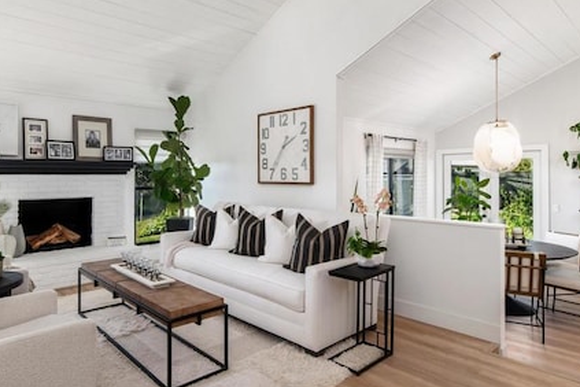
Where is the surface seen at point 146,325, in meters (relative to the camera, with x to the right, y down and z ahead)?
(-1.26, 1.15, 3.37)

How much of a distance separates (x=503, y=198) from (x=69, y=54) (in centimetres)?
616

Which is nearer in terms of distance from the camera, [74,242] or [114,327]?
[114,327]

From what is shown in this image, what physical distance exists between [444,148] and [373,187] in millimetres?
2245

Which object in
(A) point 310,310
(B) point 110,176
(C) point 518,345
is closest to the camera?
(A) point 310,310

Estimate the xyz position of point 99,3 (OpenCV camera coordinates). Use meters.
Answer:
(-1.79, -1.78, 3.64)

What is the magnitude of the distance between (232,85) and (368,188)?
2.20m

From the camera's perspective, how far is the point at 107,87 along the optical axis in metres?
4.94

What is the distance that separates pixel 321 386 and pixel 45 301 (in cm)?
181

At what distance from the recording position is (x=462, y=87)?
17.5 ft

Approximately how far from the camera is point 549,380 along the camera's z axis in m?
2.81

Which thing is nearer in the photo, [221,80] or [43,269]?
[43,269]

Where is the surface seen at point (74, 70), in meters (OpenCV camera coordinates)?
(-2.49, -1.41, 4.44)

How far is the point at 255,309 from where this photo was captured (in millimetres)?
3334

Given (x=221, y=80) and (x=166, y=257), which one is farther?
(x=221, y=80)

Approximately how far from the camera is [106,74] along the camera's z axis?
15.4 feet

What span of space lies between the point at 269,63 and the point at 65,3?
87.3 inches

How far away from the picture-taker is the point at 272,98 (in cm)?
479

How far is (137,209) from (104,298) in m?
1.83

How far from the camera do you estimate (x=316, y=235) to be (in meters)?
3.31

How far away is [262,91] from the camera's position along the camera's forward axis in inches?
193

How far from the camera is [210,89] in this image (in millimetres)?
5626

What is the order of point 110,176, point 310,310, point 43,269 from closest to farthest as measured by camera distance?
point 310,310 < point 43,269 < point 110,176
